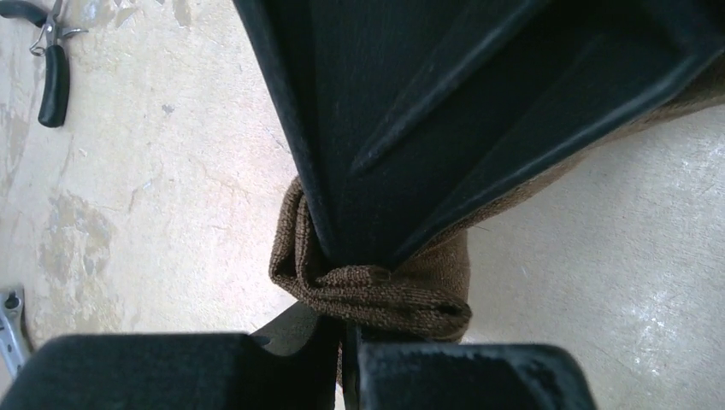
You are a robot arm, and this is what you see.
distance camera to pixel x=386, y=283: 8.3 centimeters
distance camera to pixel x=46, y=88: 26.6 centimeters
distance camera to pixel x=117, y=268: 26.1 centimeters
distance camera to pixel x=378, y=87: 6.0 centimeters
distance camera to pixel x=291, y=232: 8.9 centimeters
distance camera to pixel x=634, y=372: 14.5 centimeters
